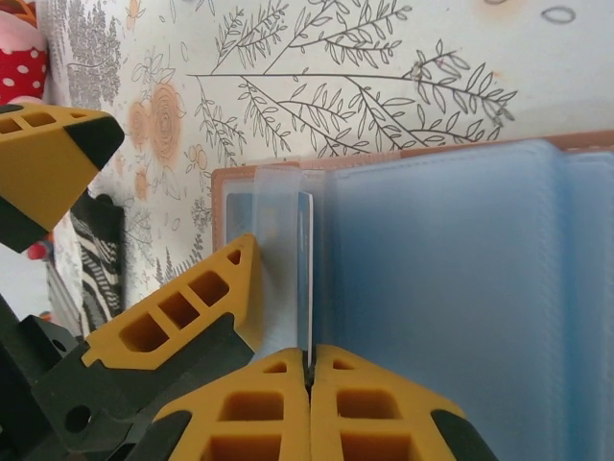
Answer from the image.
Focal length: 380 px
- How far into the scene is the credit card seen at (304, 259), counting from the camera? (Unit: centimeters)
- 11.9 centimeters
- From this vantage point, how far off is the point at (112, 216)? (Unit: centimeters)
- 27.7 centimeters
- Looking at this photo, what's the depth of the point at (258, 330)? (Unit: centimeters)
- 12.8 centimeters
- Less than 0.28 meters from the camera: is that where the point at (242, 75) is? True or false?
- true
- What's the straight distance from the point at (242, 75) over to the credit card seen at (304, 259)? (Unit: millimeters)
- 84 millimeters
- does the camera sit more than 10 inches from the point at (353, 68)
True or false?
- false
